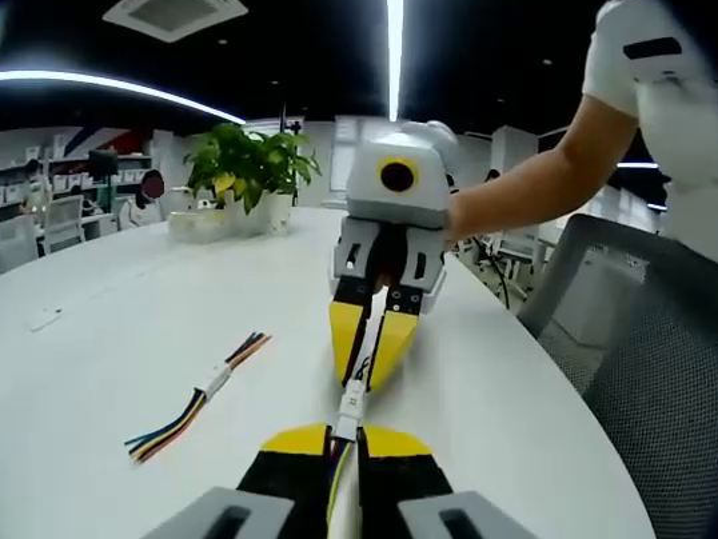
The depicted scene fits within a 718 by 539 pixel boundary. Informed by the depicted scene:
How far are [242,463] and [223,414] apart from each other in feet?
0.135

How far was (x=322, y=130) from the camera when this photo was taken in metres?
5.542

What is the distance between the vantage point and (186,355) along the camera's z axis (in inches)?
7.55

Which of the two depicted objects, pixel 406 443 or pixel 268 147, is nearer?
pixel 406 443

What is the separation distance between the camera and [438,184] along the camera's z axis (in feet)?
0.631

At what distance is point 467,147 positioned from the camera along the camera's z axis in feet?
17.417

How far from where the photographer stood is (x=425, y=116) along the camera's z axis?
4.996 metres

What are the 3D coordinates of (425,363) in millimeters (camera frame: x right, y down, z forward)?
(56, 78, 223)

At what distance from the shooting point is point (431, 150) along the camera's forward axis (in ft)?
0.607

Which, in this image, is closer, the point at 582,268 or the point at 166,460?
the point at 166,460

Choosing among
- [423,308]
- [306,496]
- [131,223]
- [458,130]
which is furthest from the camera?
[458,130]

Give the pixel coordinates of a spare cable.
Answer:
(199,400)

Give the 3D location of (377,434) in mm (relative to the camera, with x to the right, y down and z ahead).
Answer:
(7, 61, 92)

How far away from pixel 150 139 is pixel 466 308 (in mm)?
7063

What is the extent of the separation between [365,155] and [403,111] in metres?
5.706

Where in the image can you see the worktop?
[86,375]

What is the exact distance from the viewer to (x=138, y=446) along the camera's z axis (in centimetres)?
9.4

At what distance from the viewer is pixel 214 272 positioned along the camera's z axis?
406 mm

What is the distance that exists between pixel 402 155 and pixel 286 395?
18.2 cm
